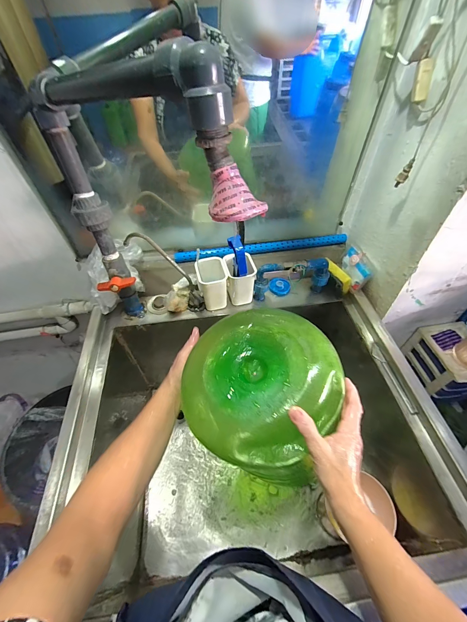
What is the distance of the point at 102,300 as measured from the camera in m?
0.68

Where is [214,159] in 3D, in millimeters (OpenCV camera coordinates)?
(-20, -163, 288)

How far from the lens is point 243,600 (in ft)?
0.81

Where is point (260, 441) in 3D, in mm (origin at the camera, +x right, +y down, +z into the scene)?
(37, 175, 361)

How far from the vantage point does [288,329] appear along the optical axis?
43.4cm

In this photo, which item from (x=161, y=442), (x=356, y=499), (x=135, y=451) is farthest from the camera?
(x=161, y=442)

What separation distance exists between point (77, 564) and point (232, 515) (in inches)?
24.80

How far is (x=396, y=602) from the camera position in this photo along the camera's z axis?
26.6 centimetres

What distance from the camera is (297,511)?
2.520 feet

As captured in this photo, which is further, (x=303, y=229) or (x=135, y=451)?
(x=303, y=229)

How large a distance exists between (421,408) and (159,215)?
72.2 cm

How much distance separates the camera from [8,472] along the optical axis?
0.88 metres

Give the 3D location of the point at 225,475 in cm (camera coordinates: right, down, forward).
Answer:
(-2.3, 50.6, 82.6)

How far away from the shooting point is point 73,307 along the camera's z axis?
86.3 cm

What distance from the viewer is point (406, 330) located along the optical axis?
0.78 metres

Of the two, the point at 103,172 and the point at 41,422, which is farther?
the point at 41,422

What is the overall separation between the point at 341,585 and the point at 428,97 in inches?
31.37

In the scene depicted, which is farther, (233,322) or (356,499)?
(233,322)

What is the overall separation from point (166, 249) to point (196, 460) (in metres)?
0.66

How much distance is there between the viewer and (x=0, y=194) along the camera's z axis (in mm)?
610

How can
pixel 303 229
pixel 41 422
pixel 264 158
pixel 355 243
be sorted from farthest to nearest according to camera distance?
pixel 264 158 → pixel 41 422 → pixel 303 229 → pixel 355 243

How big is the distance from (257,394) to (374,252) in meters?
0.52

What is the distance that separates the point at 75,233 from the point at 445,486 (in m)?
0.95
